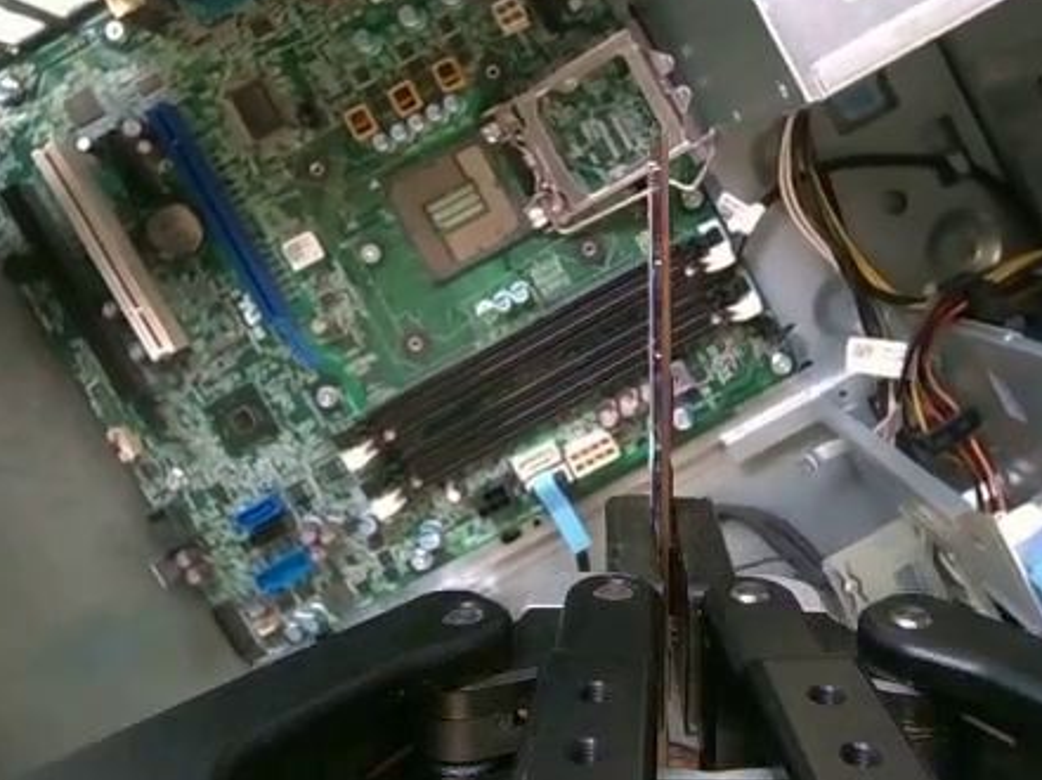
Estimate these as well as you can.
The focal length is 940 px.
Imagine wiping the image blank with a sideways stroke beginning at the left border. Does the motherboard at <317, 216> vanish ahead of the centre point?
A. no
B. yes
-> B.
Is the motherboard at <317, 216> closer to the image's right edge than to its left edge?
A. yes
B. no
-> B.
